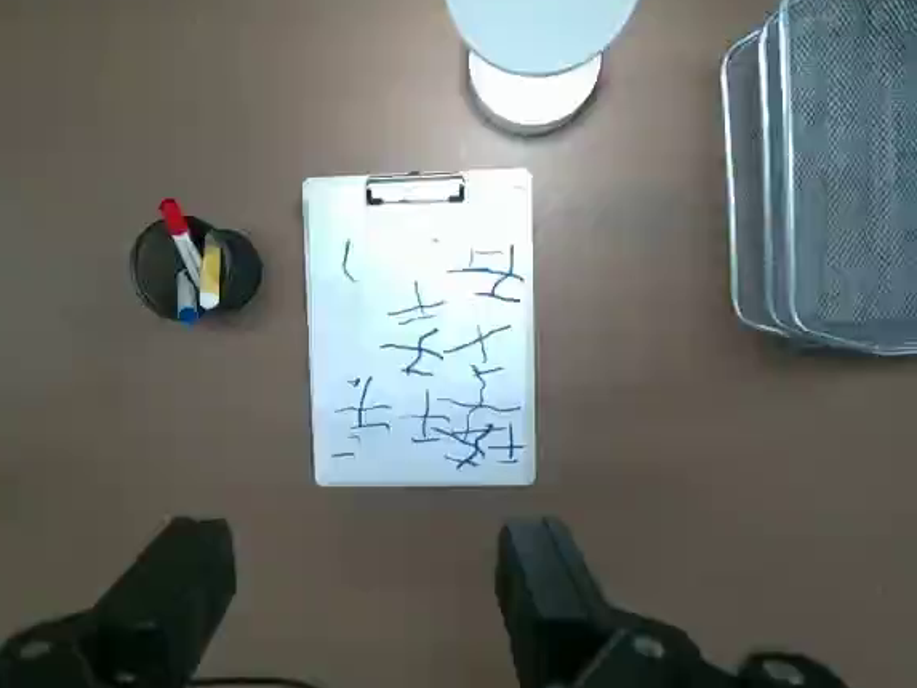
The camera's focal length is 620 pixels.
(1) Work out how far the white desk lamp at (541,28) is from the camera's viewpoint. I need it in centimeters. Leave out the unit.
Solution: 36.5
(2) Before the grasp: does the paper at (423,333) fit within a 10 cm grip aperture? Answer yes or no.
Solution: no
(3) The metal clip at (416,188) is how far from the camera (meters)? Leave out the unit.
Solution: 0.596
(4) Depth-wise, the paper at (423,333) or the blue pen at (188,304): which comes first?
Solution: blue pen
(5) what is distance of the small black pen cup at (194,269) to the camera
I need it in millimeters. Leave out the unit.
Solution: 533
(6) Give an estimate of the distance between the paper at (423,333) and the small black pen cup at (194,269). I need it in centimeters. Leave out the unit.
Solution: 22.0
